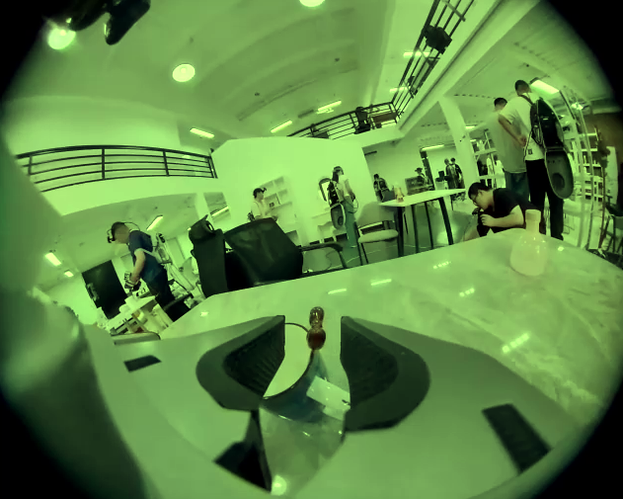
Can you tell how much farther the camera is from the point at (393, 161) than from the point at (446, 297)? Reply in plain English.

The front-to-back separation from the point at (446, 297) back to the point at (393, 161) is 4.13m.

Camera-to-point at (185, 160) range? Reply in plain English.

Looking through the camera, the point at (185, 160) is about 3.17m away.

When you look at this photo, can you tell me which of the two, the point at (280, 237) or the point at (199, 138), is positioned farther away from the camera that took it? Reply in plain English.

Comparing the point at (199, 138) and the point at (280, 237), the more distant object is the point at (199, 138).

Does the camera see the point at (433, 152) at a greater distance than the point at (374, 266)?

yes

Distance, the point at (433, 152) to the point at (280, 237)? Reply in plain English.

A straight line from the point at (433, 152) to the point at (280, 237) would be 6.60m long.

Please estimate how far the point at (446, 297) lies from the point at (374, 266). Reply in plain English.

The 3D distance between the point at (446, 297) and the point at (374, 266) comes to 0.20m.

